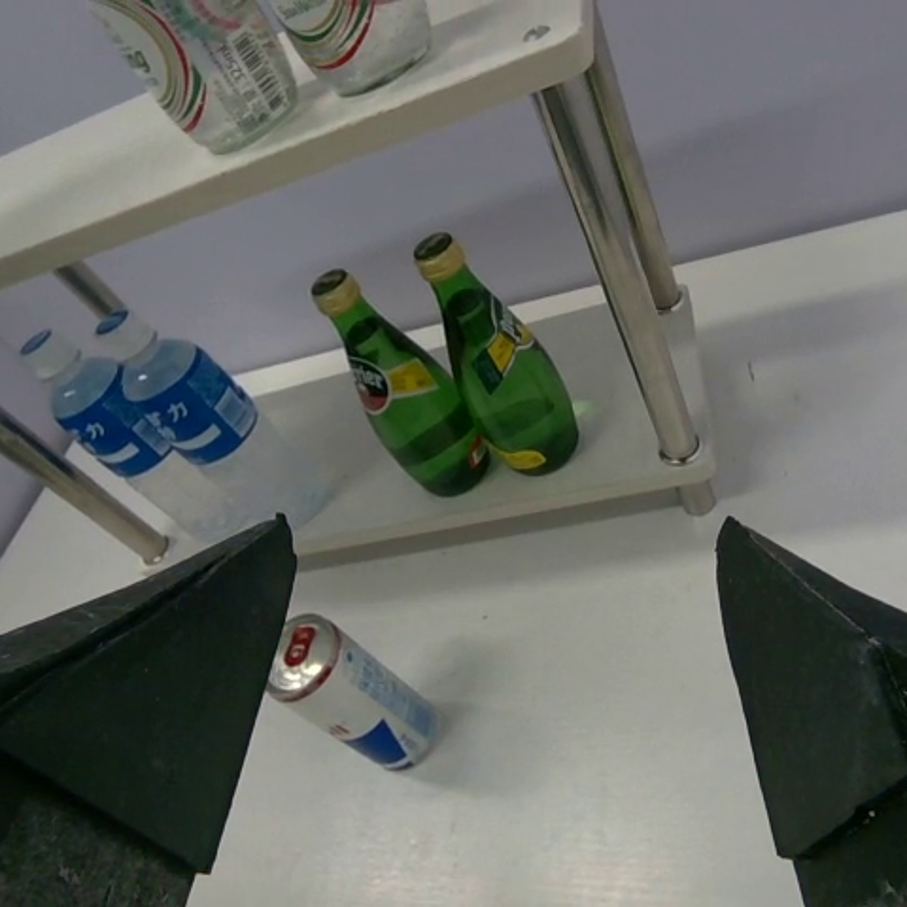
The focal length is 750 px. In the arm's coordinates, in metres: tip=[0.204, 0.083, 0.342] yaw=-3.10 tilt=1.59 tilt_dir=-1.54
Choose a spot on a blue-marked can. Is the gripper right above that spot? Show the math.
Blue-marked can: at (325, 675)
Spot straight below the gripper: (759, 882)
Gap right in the picture ≈ -0.201 m
Gap up in the picture ≈ 0.093 m
Picture right, in the arm's axes = (cos(yaw), sin(yaw)) = (cos(-3.10), sin(-3.10)) = (-0.999, -0.042)
Picture up, in the arm's axes = (-sin(yaw), cos(yaw)) = (0.042, -0.999)
Move = gap right × picture right + gap up × picture up = -0.201 × (-0.999, -0.042) + 0.093 × (0.042, -0.999) = (0.205, -0.084) m
Goal = tip + move = (0.204, 0.083) + (0.205, -0.084) = (0.409, -0.001) m
Distance to move = √(0.205² + (-0.084)²) = 0.222 m
Lined up (within 0.02 m)? 0.222 ≥ 0.02, so no
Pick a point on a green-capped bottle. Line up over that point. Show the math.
Green-capped bottle: at (412, 405)
Spot straight below the gripper: (759, 882)
Gap right in the picture ≈ -0.151 m
Gap up in the picture ≈ 0.262 m
Picture right, in the arm's axes = (cos(yaw), sin(yaw)) = (cos(-3.10), sin(-3.10)) = (-0.999, -0.042)
Picture up, in the arm's axes = (-sin(yaw), cos(yaw)) = (0.042, -0.999)
Move = gap right × picture right + gap up × picture up = -0.151 × (-0.999, -0.042) + 0.262 × (0.042, -0.999) = (0.162, -0.255) m
Goal = tip + move = (0.204, 0.083) + (0.162, -0.255) = (0.366, -0.172) m
Distance to move = √(0.162² + (-0.255)²) = 0.302 m
Lined up before moving (within 0.02 m)? 0.302 ≥ 0.02, so no
